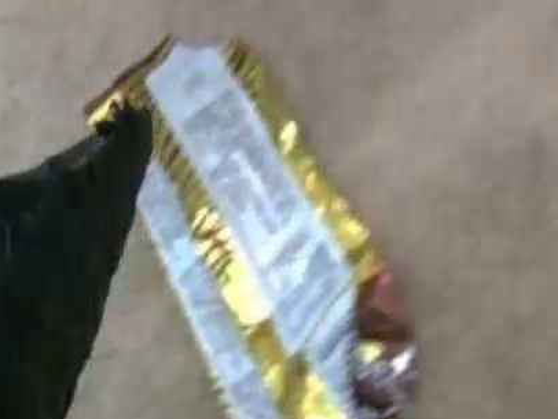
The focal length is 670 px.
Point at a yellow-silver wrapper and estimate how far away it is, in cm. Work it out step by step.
Location: (276, 274)
Edge pixels: (189, 319), (368, 236)
Span in the image = √((368 − 189)² + (319 − 236)²) = 197 px
Real span ≈ 7.4 cm
Distance = focal length × real span / span in the image = 670 × 7.4 / 197 = 25.2 cm
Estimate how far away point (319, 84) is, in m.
0.299
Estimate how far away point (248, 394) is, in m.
0.243
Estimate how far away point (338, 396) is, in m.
0.232
